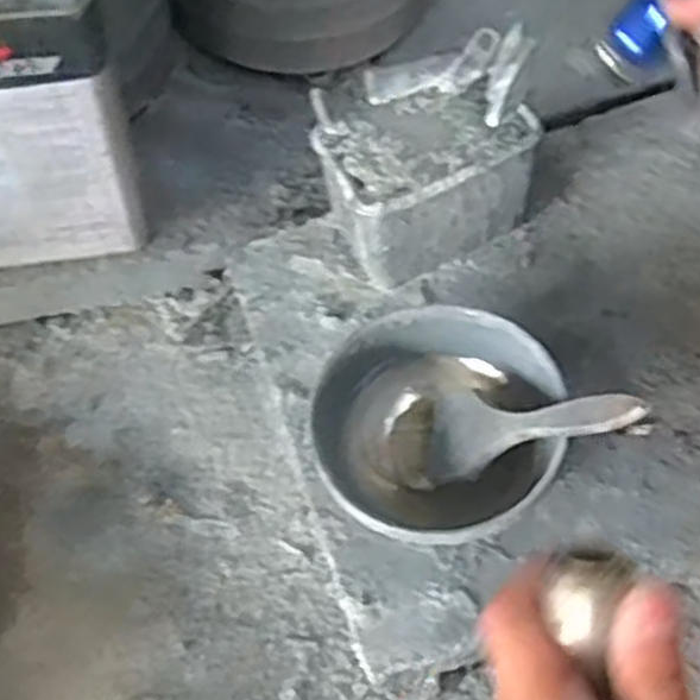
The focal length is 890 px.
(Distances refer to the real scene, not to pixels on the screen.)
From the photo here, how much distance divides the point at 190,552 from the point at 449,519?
226mm

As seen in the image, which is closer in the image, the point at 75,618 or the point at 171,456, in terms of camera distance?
the point at 75,618

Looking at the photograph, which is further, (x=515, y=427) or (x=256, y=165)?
(x=256, y=165)

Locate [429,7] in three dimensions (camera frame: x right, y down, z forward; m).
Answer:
(0.082, -0.349, 0.943)

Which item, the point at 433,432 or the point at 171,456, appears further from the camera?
the point at 171,456

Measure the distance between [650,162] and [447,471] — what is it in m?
0.35

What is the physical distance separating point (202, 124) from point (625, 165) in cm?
38.9

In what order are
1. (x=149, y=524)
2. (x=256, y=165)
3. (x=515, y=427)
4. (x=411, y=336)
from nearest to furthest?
(x=515, y=427)
(x=411, y=336)
(x=149, y=524)
(x=256, y=165)

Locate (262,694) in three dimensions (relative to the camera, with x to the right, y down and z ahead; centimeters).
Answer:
(-6.6, 26.0, 65.3)

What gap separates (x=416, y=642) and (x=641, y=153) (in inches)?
18.18

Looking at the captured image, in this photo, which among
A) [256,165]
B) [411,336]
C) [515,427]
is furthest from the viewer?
[256,165]

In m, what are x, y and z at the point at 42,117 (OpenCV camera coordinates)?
(-0.215, -0.162, 0.636)

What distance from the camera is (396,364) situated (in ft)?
2.12

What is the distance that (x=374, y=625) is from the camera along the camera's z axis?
0.61 meters

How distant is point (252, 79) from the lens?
88.0 centimetres

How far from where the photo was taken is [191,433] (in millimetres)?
771

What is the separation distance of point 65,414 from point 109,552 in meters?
0.14

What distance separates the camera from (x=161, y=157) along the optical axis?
2.742 ft

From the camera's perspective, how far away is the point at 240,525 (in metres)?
0.72

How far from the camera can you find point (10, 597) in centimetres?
70.3

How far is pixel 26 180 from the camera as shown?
68.2 cm

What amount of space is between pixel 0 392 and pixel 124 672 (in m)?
0.28

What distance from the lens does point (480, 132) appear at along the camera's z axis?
676 mm
